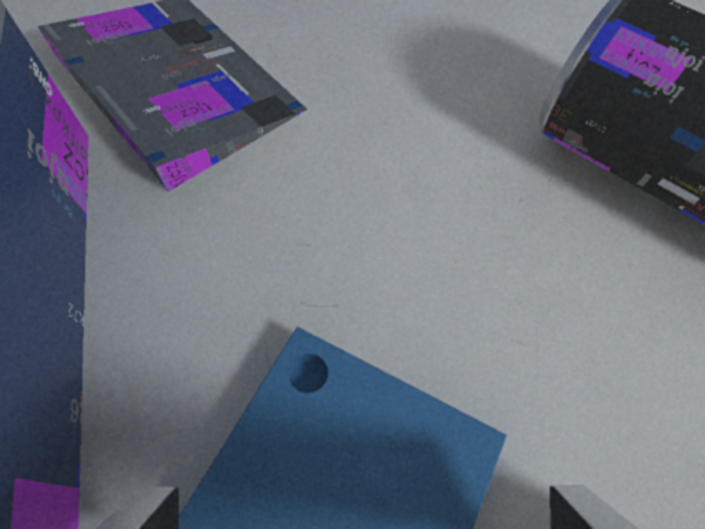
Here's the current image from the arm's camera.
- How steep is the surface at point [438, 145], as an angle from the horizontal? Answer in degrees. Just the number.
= 0
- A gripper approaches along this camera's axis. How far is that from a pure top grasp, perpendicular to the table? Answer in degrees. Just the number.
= 28
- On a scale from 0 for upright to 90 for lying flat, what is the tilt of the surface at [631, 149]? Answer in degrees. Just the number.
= 1
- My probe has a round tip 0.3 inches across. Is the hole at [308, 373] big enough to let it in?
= yep
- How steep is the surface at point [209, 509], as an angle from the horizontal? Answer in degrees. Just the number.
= 0
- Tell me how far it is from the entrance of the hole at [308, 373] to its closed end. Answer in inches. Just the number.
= 0.3
